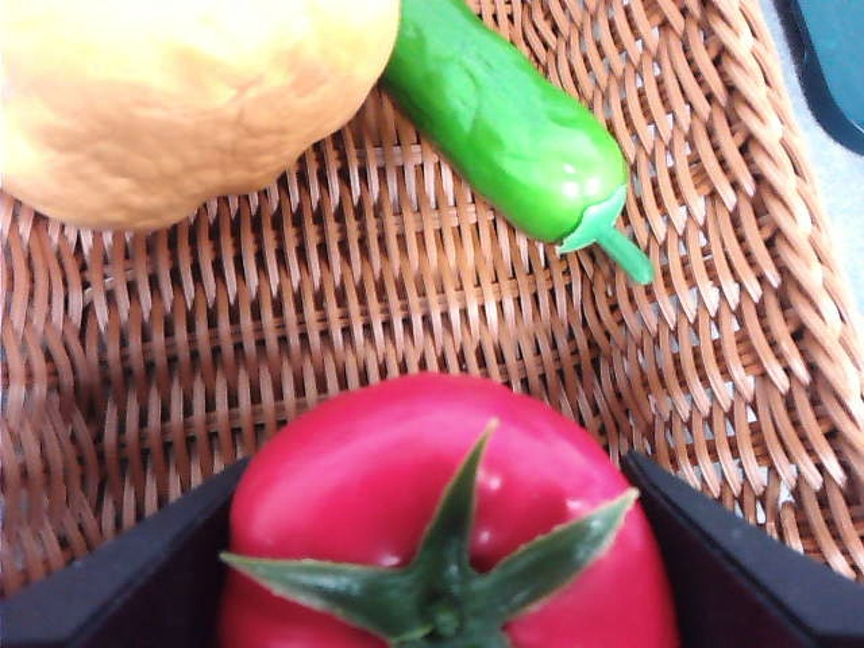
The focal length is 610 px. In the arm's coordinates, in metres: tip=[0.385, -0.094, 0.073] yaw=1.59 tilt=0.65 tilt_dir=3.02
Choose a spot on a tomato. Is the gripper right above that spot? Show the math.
Tomato: pixel (346, 486)
Where the gripper would land: (447, 471)
Offset right in the image ≈ -0.018 m
Offset up in the image ≈ -0.004 m
Image right, in the arm's axes = (cos(yaw), sin(yaw)) = (cos(1.59), sin(1.59)) = (-0.019, 1.000)
Image up, in the arm's axes = (-sin(yaw), cos(yaw)) = (-1.000, -0.019)
Move = offset right * image right + offset up * image up = -0.018 * (-0.019, 1.000) + (-0.004) * (-1.000, -0.019) = (0.004, -0.018) m
Goal = tip + move = (0.385, -0.094) + (0.004, -0.018) = (0.389, -0.112) m
Length of the move = sqrt(0.004^2 + (-0.018)^2) = 0.018 m
Lined up (within 0.02 m)? 0.018 < 0.02, so yes
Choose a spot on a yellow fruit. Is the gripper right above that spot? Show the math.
Yellow fruit: pixel (149, 108)
Where the gripper would land: (447, 471)
Offset right in the image ≈ -0.058 m
Offset up in the image ≈ 0.066 m
Image right, in the arm's axes = (cos(yaw), sin(yaw)) = (cos(1.59), sin(1.59)) = (-0.019, 1.000)
Image up, in the arm's axes = (-sin(yaw), cos(yaw)) = (-1.000, -0.019)
Move = offset right * image right + offset up * image up = -0.058 * (-0.019, 1.000) + 0.066 * (-1.000, -0.019) = (-0.065, -0.059) m
Goal = tip + move = (0.385, -0.094) + (-0.065, -0.059) = (0.320, -0.153) m
Length of the move = sqrt((-0.065)^2 + (-0.059)^2) = 0.088 m
Lined up (within 0.02 m)? 0.088 >= 0.02, so no
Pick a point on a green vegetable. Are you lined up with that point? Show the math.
Green vegetable: pixel (529, 147)
Where the gripper would land: (447, 471)
Offset right in the image ≈ 0.020 m
Offset up in the image ≈ 0.074 m
Image right, in the arm's axes = (cos(yaw), sin(yaw)) = (cos(1.59), sin(1.59)) = (-0.019, 1.000)
Image up, in the arm's axes = (-sin(yaw), cos(yaw)) = (-1.000, -0.019)
Move = offset right * image right + offset up * image up = 0.020 * (-0.019, 1.000) + 0.074 * (-1.000, -0.019) = (-0.074, 0.019) m
Goal = tip + move = (0.385, -0.094) + (-0.074, 0.019) = (0.311, -0.075) m
Length of the move = sqrt((-0.074)^2 + 0.019^2) = 0.076 m
Lined up (within 0.02 m)? 0.076 >= 0.02, so no
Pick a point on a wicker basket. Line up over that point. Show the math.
Wicker basket: pixel (164, 350)
Where the gripper would land: (447, 471)
Offset right in the image ≈ -0.067 m
Offset up in the image ≈ 0.032 m
Image right, in the arm's axes = (cos(yaw), sin(yaw)) = (cos(1.59), sin(1.59)) = (-0.019, 1.000)
Image up, in the arm's axes = (-sin(yaw), cos(yaw)) = (-1.000, -0.019)
Move = offset right * image right + offset up * image up = -0.067 * (-0.019, 1.000) + 0.032 * (-1.000, -0.019) = (-0.031, -0.068) m
Goal = tip + move = (0.385, -0.094) + (-0.031, -0.068) = (0.354, -0.162) m
Length of the move = sqrt((-0.031)^2 + (-0.068)^2) = 0.075 m
Lined up before moving (within 0.02 m)? 0.075 >= 0.02, so no
